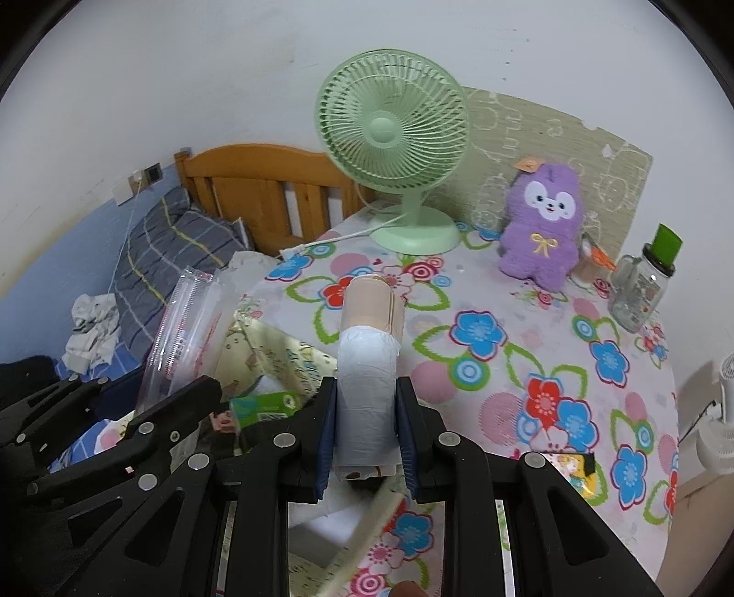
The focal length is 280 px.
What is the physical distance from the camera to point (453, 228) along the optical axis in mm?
489

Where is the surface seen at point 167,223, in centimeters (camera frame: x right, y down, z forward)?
(-75.2, -34.7, 84.5)

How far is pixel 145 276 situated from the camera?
2.407 feet

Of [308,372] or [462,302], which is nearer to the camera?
[308,372]

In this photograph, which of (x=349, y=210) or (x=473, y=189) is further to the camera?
(x=349, y=210)

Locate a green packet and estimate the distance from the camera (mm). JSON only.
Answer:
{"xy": [266, 409], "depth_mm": 190}

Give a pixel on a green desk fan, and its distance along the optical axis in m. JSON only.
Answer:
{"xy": [395, 152], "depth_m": 0.313}

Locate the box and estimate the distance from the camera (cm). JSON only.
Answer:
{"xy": [275, 349], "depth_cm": 22.4}

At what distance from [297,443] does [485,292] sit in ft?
1.244

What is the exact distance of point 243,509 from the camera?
0.050 m

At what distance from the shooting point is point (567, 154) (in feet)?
1.120

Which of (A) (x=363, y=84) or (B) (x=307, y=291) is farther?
(B) (x=307, y=291)

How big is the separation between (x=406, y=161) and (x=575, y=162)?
32.6 cm

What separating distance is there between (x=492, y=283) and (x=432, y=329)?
0.479 feet

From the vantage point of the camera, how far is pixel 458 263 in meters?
0.442

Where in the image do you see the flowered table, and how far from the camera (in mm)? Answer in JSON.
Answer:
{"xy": [528, 368], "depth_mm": 297}

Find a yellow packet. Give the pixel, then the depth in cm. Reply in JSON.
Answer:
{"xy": [574, 469], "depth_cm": 18.3}

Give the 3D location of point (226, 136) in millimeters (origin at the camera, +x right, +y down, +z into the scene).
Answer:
(-463, -596, 727)

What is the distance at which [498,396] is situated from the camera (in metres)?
0.274

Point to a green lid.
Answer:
(667, 245)

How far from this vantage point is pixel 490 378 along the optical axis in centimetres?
29.0

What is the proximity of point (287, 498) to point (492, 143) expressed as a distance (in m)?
0.566

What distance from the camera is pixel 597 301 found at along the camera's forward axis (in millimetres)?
375
